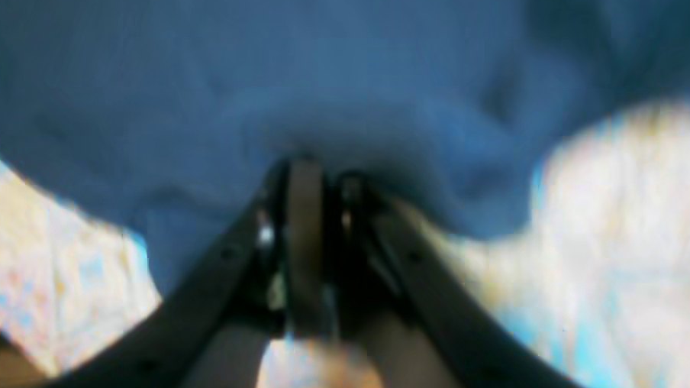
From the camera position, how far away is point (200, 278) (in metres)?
0.08

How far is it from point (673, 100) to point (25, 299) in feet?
1.52

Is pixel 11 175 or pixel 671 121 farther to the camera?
pixel 11 175

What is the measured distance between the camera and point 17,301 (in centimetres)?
33.5

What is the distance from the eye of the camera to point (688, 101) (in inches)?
8.31

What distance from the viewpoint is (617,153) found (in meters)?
0.22

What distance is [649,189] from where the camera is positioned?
215 mm

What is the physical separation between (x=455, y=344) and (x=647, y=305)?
0.629ft

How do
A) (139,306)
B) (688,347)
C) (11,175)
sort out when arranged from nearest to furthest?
(688,347)
(139,306)
(11,175)

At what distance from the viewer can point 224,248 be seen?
85 millimetres

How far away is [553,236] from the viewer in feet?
0.73

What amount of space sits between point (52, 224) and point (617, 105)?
0.41 m

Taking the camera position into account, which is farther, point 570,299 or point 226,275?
point 570,299

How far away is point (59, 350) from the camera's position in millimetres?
310

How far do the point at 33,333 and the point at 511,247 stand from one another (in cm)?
36.8

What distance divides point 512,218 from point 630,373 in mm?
88

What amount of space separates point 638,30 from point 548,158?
0.07 m

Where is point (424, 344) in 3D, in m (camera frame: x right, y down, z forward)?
(0.012, 0.024, 0.066)

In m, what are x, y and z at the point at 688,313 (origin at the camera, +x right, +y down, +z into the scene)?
(0.157, 0.055, 0.197)

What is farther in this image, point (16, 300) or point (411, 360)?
point (16, 300)

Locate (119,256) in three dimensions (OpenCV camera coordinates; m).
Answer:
(-0.176, 0.048, 0.313)

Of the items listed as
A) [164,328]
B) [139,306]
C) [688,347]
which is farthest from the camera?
[139,306]

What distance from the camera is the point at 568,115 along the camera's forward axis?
0.689 ft
